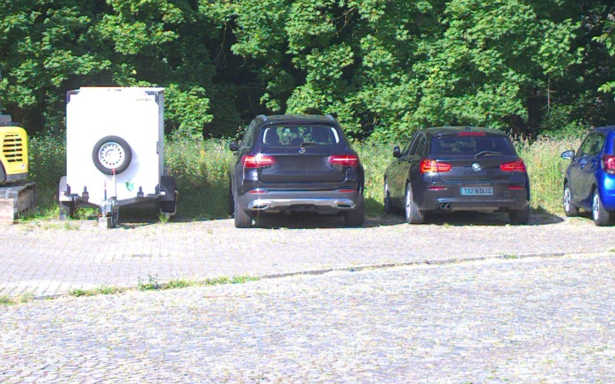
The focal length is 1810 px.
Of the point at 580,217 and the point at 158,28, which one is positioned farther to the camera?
the point at 158,28

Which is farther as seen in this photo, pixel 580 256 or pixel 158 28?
pixel 158 28

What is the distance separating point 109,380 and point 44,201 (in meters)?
18.9

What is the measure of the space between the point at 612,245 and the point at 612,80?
23.7 metres

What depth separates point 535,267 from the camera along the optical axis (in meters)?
19.7

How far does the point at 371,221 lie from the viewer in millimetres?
26106

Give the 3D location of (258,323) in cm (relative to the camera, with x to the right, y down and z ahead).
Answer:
(-38, 100, 1387)

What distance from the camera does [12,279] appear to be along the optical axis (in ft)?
62.1

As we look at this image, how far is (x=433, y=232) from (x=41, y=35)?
48.8 feet

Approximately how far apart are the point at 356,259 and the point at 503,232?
4.56m

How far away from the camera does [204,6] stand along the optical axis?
3948cm

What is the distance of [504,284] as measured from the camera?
17.3 metres

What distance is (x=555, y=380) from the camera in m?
10.8

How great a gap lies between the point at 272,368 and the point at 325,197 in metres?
14.0

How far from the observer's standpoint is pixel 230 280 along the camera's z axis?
59.4 feet

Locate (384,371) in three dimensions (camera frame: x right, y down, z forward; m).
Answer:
(0.48, 1.11, 11.30)

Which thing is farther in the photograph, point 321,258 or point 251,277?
point 321,258

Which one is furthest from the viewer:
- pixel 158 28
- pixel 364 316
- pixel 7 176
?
pixel 158 28

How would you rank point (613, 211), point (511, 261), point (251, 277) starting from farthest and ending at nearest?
1. point (613, 211)
2. point (511, 261)
3. point (251, 277)

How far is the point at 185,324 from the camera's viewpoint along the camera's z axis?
45.6 ft

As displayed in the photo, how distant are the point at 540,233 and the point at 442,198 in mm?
1680

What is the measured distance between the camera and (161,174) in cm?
2704

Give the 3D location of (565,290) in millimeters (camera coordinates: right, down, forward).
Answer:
(2367, 898, 16696)
